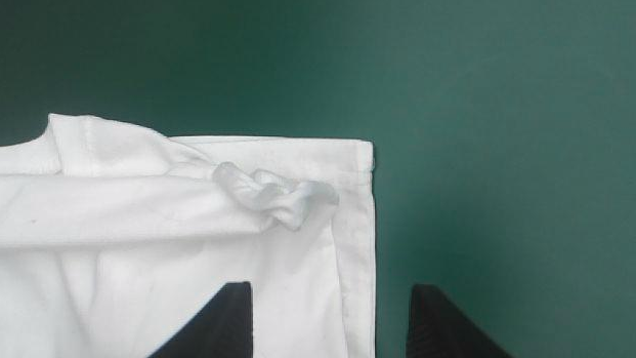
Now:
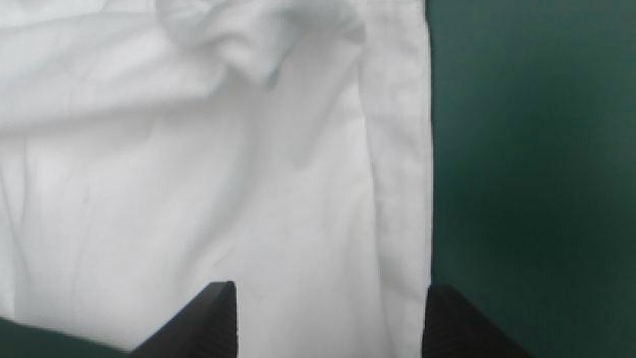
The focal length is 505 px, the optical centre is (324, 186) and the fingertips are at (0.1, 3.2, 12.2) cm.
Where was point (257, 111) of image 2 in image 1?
[269, 239]
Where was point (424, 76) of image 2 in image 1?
[371, 224]
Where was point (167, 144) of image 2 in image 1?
[212, 257]
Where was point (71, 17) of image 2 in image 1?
[147, 176]
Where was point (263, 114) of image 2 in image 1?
[270, 240]
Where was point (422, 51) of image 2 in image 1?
[370, 211]
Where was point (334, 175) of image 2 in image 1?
[314, 280]
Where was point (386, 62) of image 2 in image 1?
[348, 215]
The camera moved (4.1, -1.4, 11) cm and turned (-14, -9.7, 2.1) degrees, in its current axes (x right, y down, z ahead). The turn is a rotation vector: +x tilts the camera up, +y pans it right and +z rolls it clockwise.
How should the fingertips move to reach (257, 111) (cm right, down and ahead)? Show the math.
Match in image 1: (269, 239)
Lens distortion: small
Corrected for the turn = (269, 239) rotated by (14, 9.7, -2.1) degrees = (355, 115)
Disparity in x = 355 − 257 = 98 px
Pixels from centre = 355 − 324 = 31 px
Depth = (focal length × move right − pixels from centre × move ahead) / disparity = (505 × 4.1 − 31 × 11) / 98 = (2070.5 − 341) / 98 = 1729.5 / 98 = 17.6 cm
Right of the camera = (x − centre x) × depth / focal length = (257 − 324) × 17.6 / 505 = -2.3 cm
Down from the camera = (y − centre y) × depth / focal length = (111 − 186) × 17.6 / 505 = -2.6 cm
Offset = (right, down, depth) − fingertips = (-2.3, -2.6, 17.6) − (0.1, 3.2, 12.2) = (-2.4, -5.8, 5.4) cm
Between the fingers? no
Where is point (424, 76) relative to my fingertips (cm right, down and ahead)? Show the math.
Match in image 1: (371, 224)
Lens distortion: small
Corrected for the turn = (371, 224) rotated by (14, 9.7, -2.1) degrees = (460, 95)
Disparity in x = 460 − 424 = 36 px
Pixels from centre = 460 − 324 = 136 px
Depth = (focal length × move right − pixels from centre × move ahead) / disparity = (505 × 4.1 − 136 × 11) / 36 = (2070.5 − 1496) / 36 = 574.5 / 36 = 16.0 cm
Right of the camera = (x − centre x) × depth / focal length = (424 − 324) × 16.0 / 505 = 3.2 cm
Down from the camera = (y − centre y) × depth / focal length = (76 − 186) × 16.0 / 505 = -3.5 cm
Offset = (right, down, depth) − fingertips = (3.2, -3.5, 16.0) − (0.1, 3.2, 12.2) = (3.1, -6.7, 3.8) cm
Between the fingers? no
